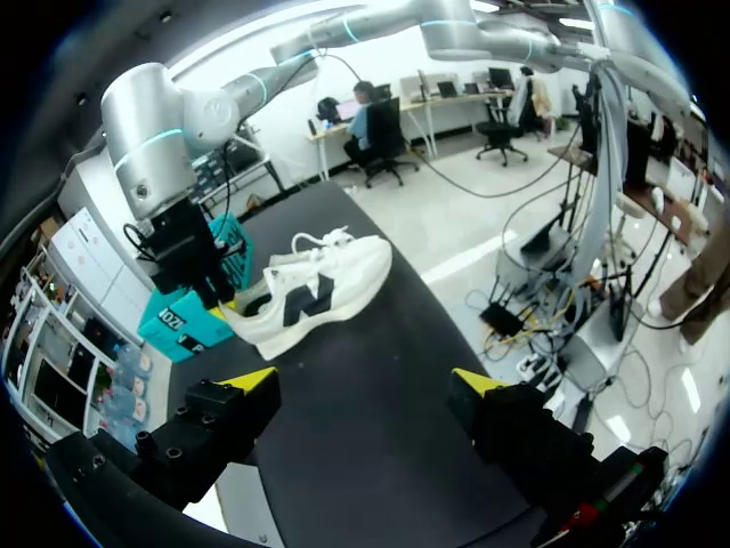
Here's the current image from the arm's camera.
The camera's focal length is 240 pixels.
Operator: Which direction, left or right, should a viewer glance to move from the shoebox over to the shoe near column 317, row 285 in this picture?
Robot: Right
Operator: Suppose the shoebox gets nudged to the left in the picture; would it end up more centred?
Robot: No
